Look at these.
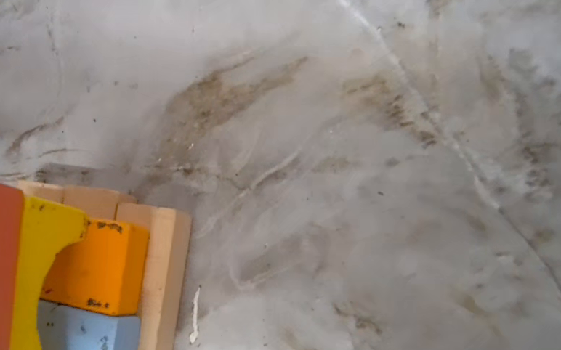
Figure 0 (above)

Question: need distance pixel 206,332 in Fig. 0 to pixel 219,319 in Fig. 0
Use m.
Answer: 0.007 metres

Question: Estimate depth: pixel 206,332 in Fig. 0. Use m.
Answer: 0.169 metres

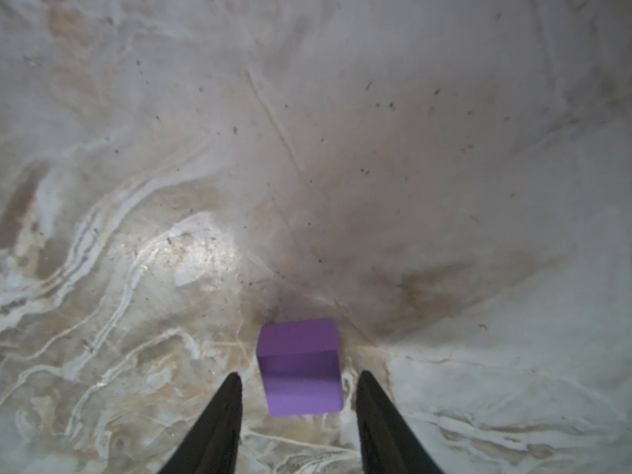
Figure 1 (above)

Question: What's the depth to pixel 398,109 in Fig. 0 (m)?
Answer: 0.170 metres

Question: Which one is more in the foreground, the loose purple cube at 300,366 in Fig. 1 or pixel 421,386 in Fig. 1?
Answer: the loose purple cube at 300,366 in Fig. 1

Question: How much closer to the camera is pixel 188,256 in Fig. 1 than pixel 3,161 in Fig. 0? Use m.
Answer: 0.116 metres

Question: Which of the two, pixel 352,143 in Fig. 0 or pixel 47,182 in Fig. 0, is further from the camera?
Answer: pixel 47,182 in Fig. 0

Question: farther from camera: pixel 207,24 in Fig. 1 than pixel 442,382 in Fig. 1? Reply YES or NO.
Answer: NO

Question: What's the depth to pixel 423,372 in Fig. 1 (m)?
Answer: 0.118 metres

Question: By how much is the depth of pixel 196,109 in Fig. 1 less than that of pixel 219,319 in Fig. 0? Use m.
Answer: 0.093 metres

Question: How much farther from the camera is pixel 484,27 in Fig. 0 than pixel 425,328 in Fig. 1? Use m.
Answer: 0.060 metres

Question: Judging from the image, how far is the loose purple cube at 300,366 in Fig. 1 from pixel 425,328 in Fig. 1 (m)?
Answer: 0.052 metres

